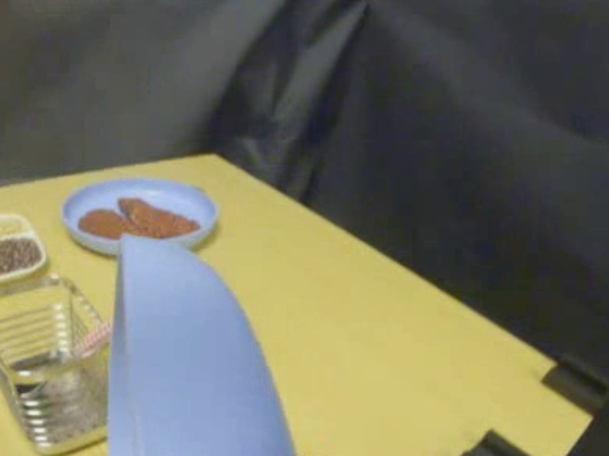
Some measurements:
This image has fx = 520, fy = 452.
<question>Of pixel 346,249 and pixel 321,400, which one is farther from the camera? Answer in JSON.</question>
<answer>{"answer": "pixel 346,249"}</answer>
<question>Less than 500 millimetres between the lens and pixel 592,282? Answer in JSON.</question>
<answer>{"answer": false}</answer>
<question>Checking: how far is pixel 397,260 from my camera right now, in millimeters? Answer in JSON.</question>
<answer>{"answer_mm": 1181}</answer>
